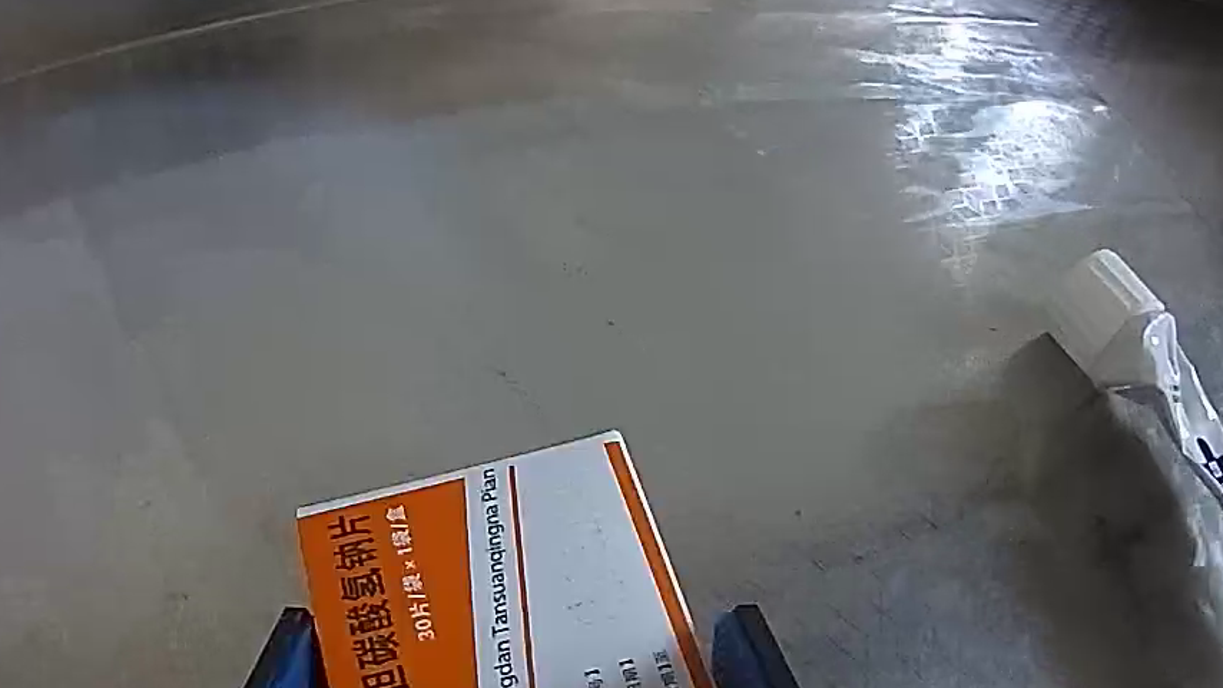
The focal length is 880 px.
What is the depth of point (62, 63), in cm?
20.5
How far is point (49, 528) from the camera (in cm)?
13.4
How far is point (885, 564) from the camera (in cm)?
14.2
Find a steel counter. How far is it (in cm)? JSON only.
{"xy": [529, 212], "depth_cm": 18.1}
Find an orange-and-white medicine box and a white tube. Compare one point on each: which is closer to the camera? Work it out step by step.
Orange-and-white medicine box: at (514, 635), depth ≈ 10.8 cm
White tube: at (1179, 399), depth ≈ 14.9 cm
Compare the depths: 10.8 < 14.9
Answer: orange-and-white medicine box
